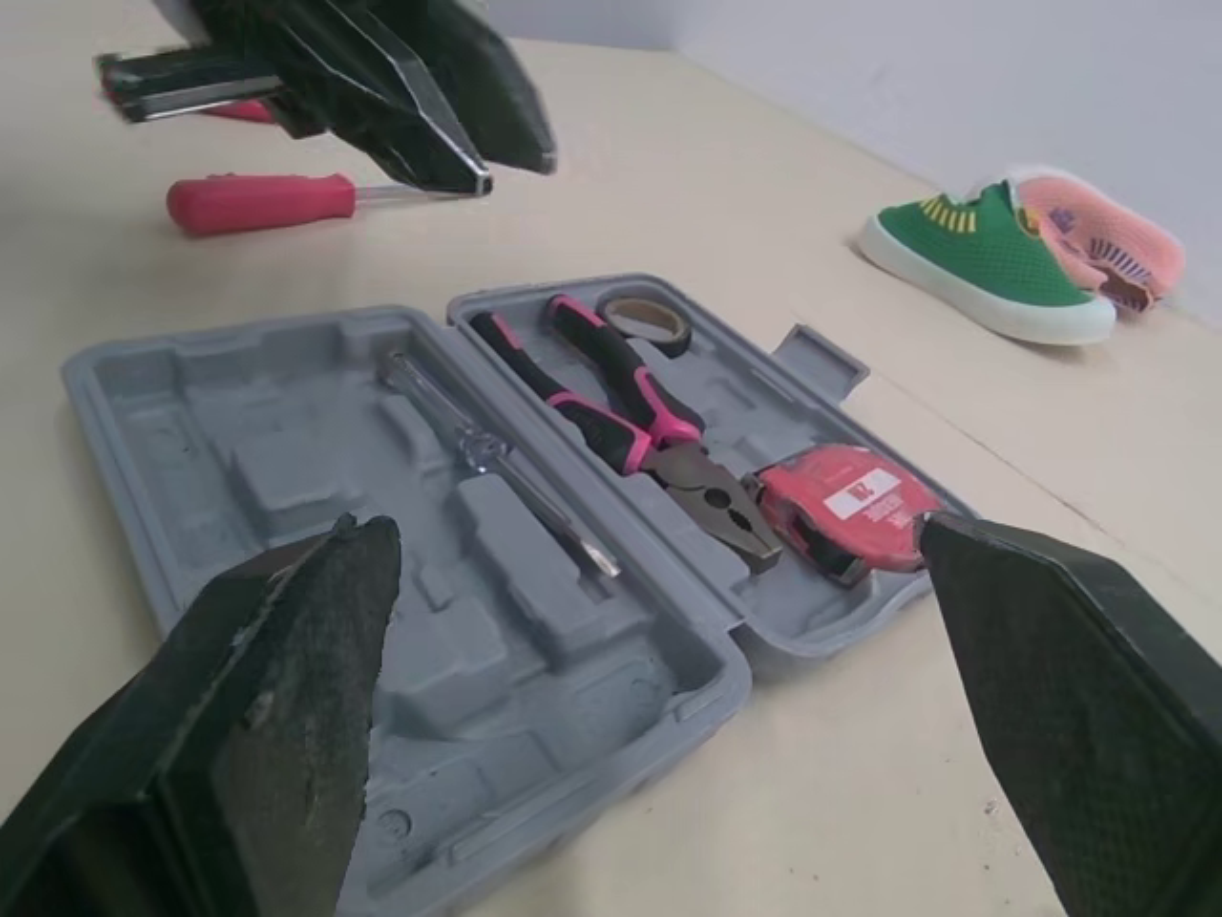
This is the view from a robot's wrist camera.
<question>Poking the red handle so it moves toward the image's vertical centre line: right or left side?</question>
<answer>left</answer>
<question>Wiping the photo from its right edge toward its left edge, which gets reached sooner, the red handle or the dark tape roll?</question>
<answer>the dark tape roll</answer>
